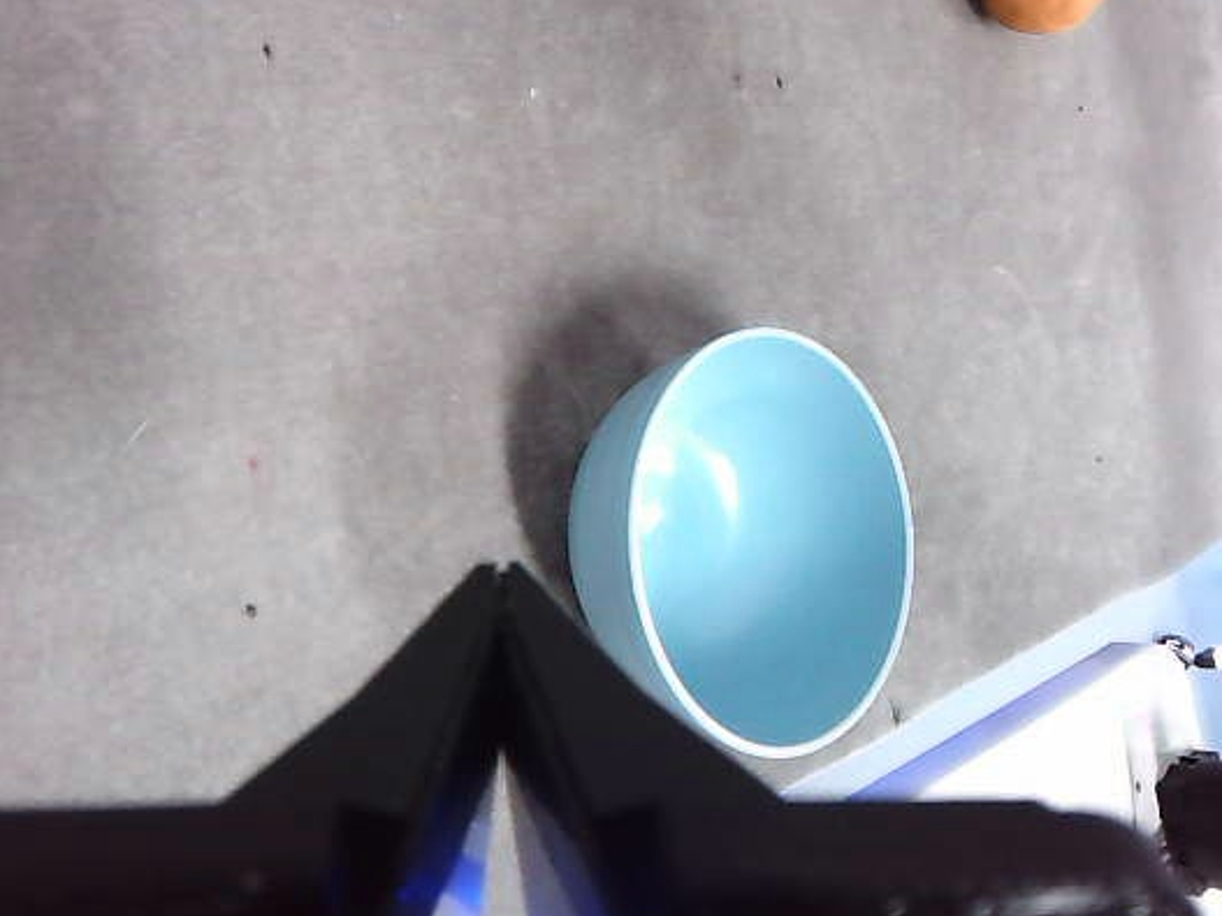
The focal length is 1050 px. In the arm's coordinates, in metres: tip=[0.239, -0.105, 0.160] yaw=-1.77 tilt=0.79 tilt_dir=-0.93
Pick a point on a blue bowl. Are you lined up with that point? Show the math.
Blue bowl: pixel (740, 522)
Where the gripper would land if it went straight down: (137, 622)
Gap right in the picture ≈ 0.196 m
Gap up in the picture ≈ 0.029 m
Picture right, in the arm's axes = (cos(yaw), sin(yaw)) = (cos(-1.77), sin(-1.77)) = (-0.198, -0.980)
Picture up, in the arm's axes = (-sin(yaw), cos(yaw)) = (0.980, -0.198)
Move = gap right × picture right + gap up × picture up = 0.196 × (-0.198, -0.980) + 0.029 × (0.980, -0.198) = (-0.010, -0.198) m
Goal = tip + move = (0.239, -0.105) + (-0.010, -0.198) = (0.229, -0.303) m
Length of the move = √((-0.010)² + (-0.198)²) = 0.198 m
Lined up (within 0.02 m)? 0.198 ≥ 0.02, so no
